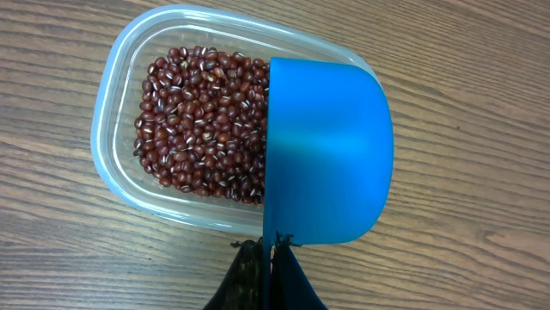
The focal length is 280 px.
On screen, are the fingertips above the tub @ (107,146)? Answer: no
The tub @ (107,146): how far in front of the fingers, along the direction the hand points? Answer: ~5.8 cm
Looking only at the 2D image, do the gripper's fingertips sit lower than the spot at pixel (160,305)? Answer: no
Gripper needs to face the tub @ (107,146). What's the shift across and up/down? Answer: 8.4 cm left, 1.5 cm up
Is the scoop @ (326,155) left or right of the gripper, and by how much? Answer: 2.3 cm right
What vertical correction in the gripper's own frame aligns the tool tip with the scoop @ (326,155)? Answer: 2.1 cm up
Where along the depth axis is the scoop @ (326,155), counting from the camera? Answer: ~11.8 cm
